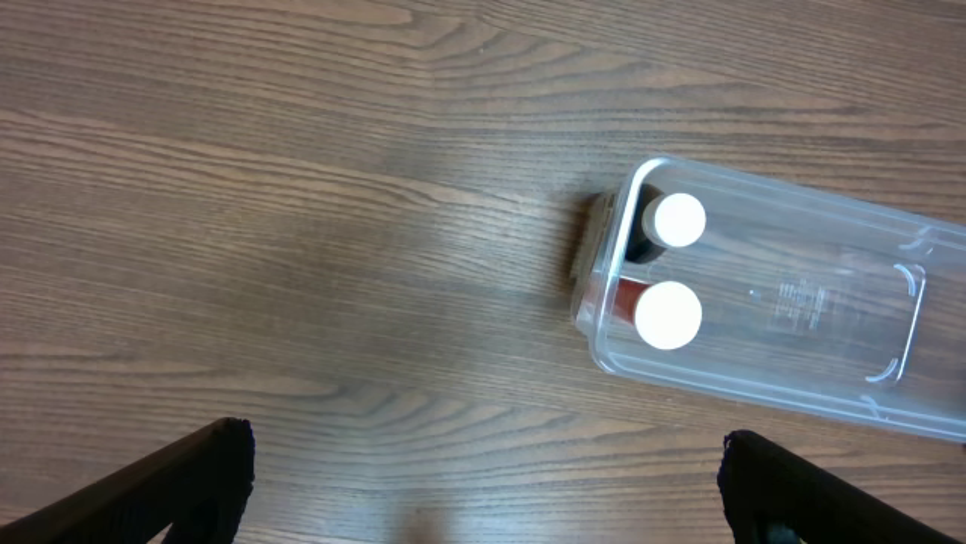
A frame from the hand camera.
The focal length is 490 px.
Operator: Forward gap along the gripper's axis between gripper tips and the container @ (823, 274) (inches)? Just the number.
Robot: 11.5
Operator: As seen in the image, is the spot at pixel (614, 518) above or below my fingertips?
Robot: below
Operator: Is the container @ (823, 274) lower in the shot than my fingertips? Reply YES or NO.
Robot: NO
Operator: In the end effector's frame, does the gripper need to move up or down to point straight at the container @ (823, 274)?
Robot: down
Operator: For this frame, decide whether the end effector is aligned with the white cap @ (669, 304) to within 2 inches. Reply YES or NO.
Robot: NO
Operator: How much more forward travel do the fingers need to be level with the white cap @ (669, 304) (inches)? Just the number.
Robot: 5.7
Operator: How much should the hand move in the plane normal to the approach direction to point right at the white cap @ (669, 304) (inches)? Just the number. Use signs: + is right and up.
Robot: (3.7, -2.0)
